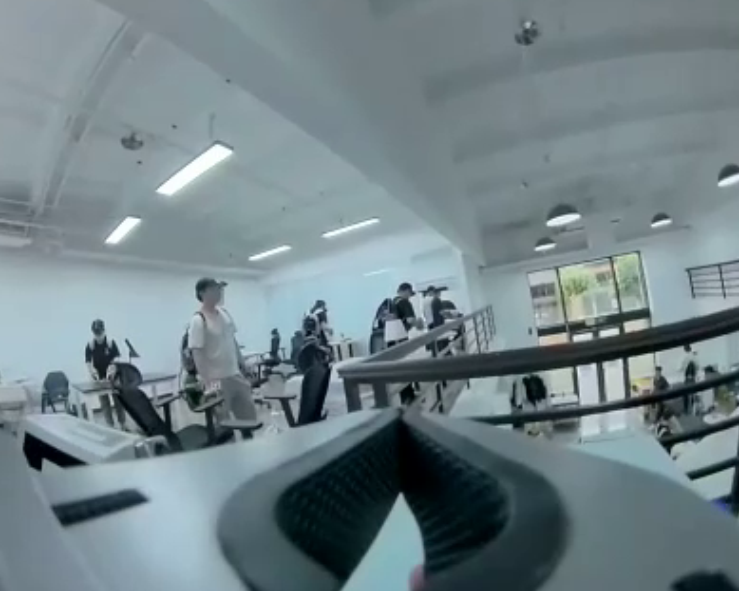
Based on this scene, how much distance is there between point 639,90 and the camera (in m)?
2.279

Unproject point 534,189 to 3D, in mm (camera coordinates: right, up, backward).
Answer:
(3517, 2284, -5279)

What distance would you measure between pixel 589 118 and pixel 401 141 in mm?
3465

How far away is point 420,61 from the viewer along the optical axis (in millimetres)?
2342

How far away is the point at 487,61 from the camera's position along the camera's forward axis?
2292 mm

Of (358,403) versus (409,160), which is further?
(409,160)

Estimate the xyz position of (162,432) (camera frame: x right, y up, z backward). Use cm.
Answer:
(-138.4, -90.8, -164.8)

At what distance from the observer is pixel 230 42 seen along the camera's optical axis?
74.3 cm

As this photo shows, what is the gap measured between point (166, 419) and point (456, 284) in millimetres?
4795

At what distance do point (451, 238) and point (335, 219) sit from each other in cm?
310.3

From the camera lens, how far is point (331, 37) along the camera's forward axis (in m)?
1.186

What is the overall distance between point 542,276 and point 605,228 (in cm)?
185.1

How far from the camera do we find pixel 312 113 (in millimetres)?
1211

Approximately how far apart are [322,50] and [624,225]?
7.147 metres

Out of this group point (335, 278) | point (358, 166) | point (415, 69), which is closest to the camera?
point (358, 166)

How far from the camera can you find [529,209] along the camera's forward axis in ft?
19.180

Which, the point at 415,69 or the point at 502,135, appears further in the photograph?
the point at 502,135

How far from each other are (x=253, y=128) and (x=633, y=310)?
8001mm

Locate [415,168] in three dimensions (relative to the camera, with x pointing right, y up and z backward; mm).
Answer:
(359, 1052, -2210)

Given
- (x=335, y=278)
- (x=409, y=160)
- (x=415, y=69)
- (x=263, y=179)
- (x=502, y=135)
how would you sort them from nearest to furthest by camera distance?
(x=409, y=160) < (x=415, y=69) < (x=502, y=135) < (x=263, y=179) < (x=335, y=278)

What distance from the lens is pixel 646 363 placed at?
5583 mm

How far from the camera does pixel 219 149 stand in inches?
87.66
